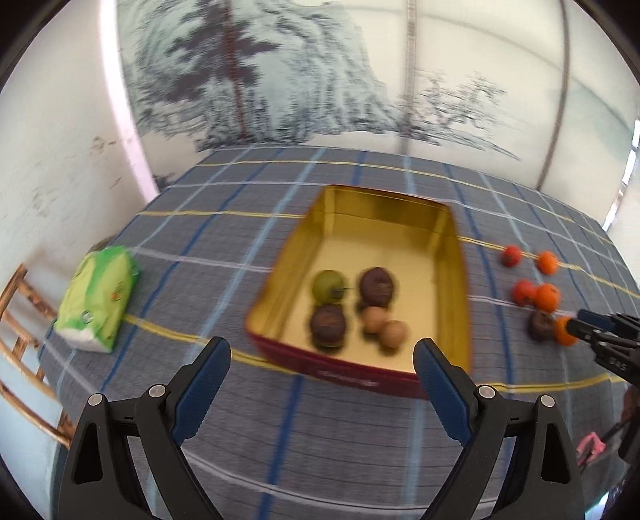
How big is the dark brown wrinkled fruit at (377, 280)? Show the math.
Real size ≈ 3.8 cm
Edges: (373, 305), (380, 267)
Size in the image = √((380 − 373)² + (305 − 267)²) = 39 px
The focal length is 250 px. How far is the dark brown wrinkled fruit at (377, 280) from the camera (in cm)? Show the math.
Distance from the camera = focal length × real size / size in the image = 250 × 3.8 / 39 = 24.4 cm
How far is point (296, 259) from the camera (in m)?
0.27
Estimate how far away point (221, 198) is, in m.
0.41
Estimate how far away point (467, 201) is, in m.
0.39
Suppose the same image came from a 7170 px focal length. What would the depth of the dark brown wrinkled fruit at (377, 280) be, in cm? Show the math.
Distance from the camera = focal length × real size / size in the image = 7170 × 3.8 / 39 = 698.6 cm
